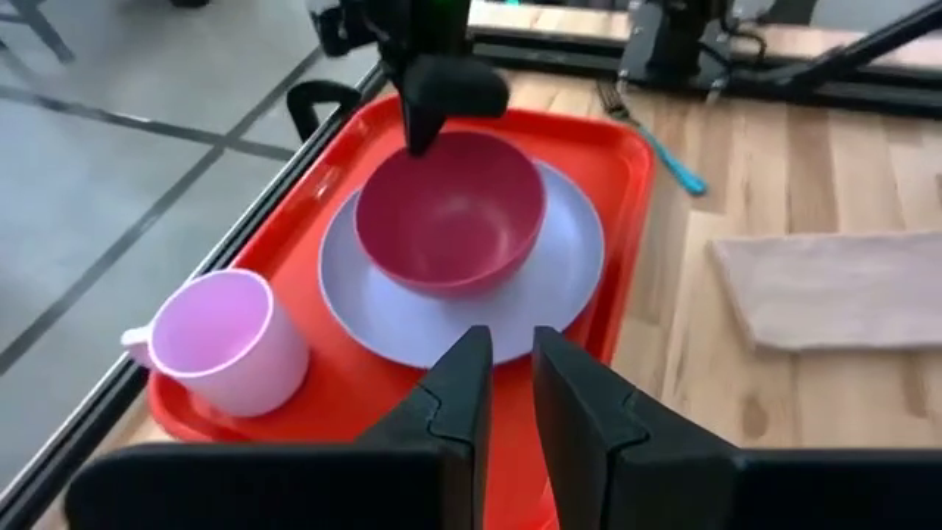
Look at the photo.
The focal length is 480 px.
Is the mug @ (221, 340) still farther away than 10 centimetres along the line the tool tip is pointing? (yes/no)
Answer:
Yes
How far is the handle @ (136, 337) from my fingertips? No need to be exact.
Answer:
34 centimetres
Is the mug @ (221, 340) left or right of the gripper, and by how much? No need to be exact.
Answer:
21 centimetres left
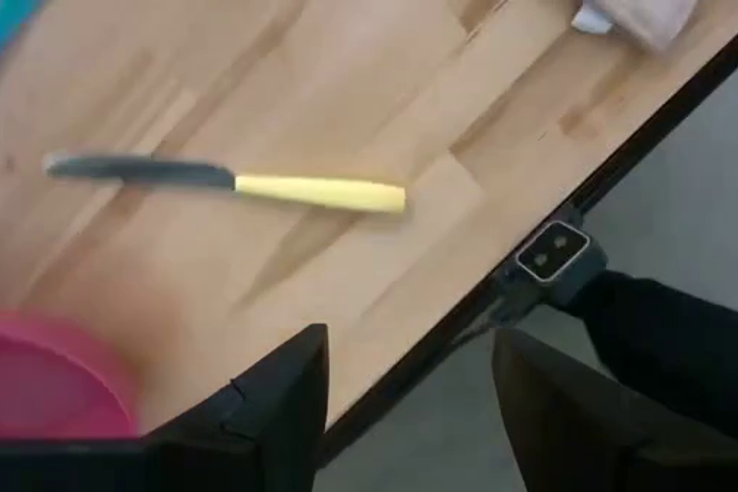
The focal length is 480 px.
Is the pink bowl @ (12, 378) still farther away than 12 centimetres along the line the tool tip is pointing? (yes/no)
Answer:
Yes
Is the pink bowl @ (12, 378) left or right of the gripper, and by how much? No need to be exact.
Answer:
25 centimetres left
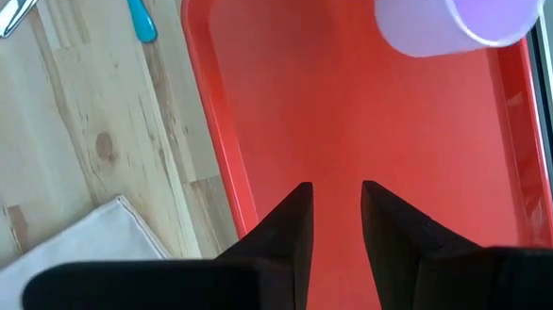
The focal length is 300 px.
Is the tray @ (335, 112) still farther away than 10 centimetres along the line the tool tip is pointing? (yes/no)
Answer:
Yes
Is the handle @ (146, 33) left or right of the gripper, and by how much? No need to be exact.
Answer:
18 centimetres left
